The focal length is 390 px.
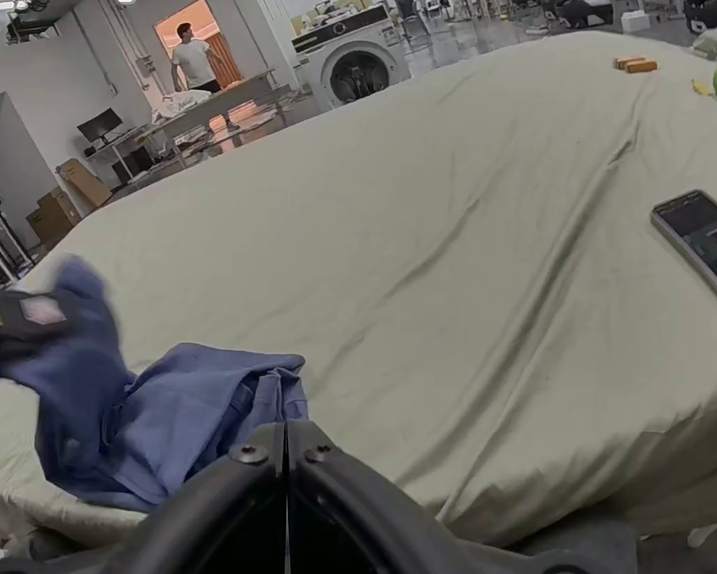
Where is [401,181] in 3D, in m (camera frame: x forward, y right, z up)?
(0.558, 0.065, 0.151)

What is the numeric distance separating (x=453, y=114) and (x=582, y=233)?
46.4 centimetres

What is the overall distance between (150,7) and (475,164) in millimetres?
7834

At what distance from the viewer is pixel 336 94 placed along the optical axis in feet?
7.251

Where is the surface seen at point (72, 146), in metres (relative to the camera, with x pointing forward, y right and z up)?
(4.795, -4.438, 2.174)

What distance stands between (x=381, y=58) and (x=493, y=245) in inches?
83.23

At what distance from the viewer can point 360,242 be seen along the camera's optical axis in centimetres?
46.9

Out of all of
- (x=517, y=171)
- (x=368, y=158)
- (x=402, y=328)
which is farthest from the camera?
(x=368, y=158)

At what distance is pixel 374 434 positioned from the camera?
270 millimetres

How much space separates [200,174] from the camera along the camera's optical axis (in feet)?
3.571

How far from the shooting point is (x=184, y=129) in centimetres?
220.4

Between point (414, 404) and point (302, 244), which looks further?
point (302, 244)

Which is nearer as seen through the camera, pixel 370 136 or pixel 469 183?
pixel 469 183

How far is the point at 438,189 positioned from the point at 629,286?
284mm

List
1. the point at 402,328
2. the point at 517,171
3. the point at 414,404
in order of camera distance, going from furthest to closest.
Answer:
the point at 517,171 → the point at 402,328 → the point at 414,404

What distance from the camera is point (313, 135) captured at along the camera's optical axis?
93.8 centimetres

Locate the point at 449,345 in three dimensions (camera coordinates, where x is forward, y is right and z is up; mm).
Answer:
(309, 73, -46)

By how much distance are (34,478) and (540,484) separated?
1.556 feet

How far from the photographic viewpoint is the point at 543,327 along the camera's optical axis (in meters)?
0.287

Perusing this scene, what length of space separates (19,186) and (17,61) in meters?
2.032

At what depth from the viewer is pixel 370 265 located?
1.397ft

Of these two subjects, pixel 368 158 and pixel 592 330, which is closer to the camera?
pixel 592 330

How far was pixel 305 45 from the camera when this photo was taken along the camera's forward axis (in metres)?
1.991
